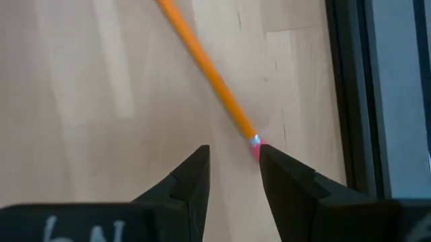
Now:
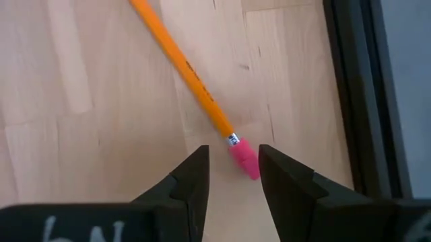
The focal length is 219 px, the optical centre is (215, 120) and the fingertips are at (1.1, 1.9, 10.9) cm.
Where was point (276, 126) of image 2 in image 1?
[287, 128]
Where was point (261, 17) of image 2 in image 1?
[278, 37]
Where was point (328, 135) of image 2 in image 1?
[327, 138]
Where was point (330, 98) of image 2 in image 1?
[330, 103]
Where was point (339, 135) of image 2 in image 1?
[336, 136]
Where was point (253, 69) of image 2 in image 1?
[271, 80]
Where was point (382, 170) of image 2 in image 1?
[369, 169]
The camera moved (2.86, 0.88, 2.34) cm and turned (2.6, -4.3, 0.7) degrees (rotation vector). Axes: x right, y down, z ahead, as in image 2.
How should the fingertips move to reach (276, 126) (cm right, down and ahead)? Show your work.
Same point in image 1: (287, 128)
Lens distortion: small
Without the rotation = (287, 128) rotated by (-2.6, 4.3, -0.7) degrees = (306, 137)
Parallax in x = 306 - 276 = 30 px
Pixels from centre = 306 - 215 = 91 px
Depth = (focal length * move right - pixels from centre * move ahead) / parallax = (219 * 2.86 - 91 * 2.34) / 30 = (626.34 - 212.94) / 30 = 413.4 / 30 = 13.8 cm
Right of the camera = (x - centre x) * depth / focal length = (276 - 215) * 13.8 / 219 = 3.8 cm
Down from the camera = (y - centre y) * depth / focal length = (126 - 120) * 13.8 / 219 = 0.4 cm
Offset = (right, down, depth) - fingertips = (3.8, 0.4, 13.8) - (1.1, 1.9, 10.9) = (2.7, -1.5, 2.9) cm
Between the fingers? no
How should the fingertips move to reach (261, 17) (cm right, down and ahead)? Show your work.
Same point in image 1: (278, 37)
Lens distortion: small
Without the rotation = (278, 37) rotated by (-2.6, 4.3, -0.7) degrees = (294, 45)
Parallax in x = 294 - 261 = 33 px
Pixels from centre = 294 - 215 = 79 px
Depth = (focal length * move right - pixels from centre * move ahead) / parallax = (219 * 2.86 - 79 * 2.34) / 33 = (626.34 - 184.86) / 33 = 441.48 / 33 = 13.4 cm
Right of the camera = (x - centre x) * depth / focal length = (261 - 215) * 13.4 / 219 = 2.8 cm
Down from the camera = (y - centre y) * depth / focal length = (17 - 120) * 13.4 / 219 = -6.3 cm
Offset = (right, down, depth) - fingertips = (2.8, -6.3, 13.4) - (1.1, 1.9, 10.9) = (1.7, -8.2, 2.5) cm
Between the fingers? no
